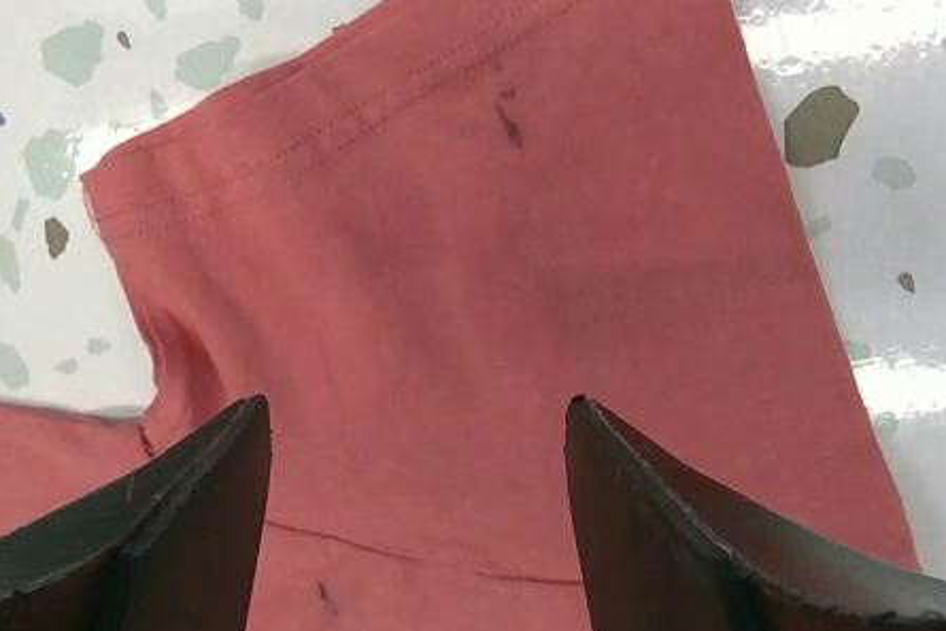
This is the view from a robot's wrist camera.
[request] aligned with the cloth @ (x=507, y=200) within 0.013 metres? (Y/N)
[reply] N
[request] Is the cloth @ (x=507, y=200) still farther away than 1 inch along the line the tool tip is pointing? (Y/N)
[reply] Y
